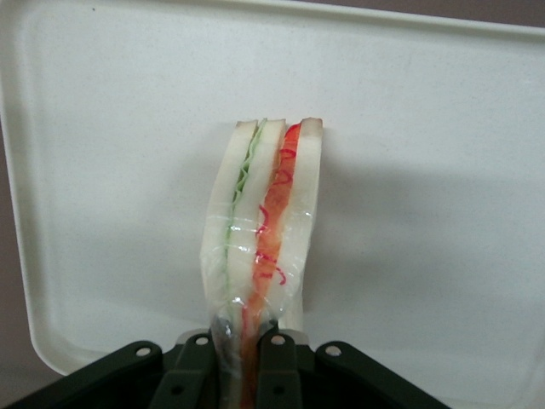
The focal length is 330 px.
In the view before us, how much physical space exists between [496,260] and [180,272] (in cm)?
20.9

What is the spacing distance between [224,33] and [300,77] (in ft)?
0.16

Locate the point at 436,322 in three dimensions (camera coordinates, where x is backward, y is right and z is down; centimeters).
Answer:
(-22.8, 11.2, 7.9)

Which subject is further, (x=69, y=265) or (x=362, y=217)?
(x=69, y=265)

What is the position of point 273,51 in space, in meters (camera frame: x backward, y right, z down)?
(-0.185, -0.001, -0.089)

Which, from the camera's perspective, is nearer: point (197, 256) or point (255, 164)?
point (255, 164)

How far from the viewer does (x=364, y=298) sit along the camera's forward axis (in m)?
0.23

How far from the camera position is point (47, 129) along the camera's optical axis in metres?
0.21

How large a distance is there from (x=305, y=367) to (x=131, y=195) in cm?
16.1

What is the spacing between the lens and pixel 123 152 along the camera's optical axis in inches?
8.18

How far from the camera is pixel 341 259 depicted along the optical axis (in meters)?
0.22

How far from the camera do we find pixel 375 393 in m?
0.09

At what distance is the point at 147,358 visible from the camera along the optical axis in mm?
106

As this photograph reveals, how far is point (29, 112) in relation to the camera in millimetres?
203

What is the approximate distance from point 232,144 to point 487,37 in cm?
14.8

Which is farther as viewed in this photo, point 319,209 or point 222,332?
point 319,209

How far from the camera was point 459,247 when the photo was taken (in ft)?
0.69

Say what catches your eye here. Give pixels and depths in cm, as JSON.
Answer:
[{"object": "sandwich", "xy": [261, 228], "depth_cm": 13.9}, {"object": "tray", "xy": [444, 127], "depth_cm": 19.0}]
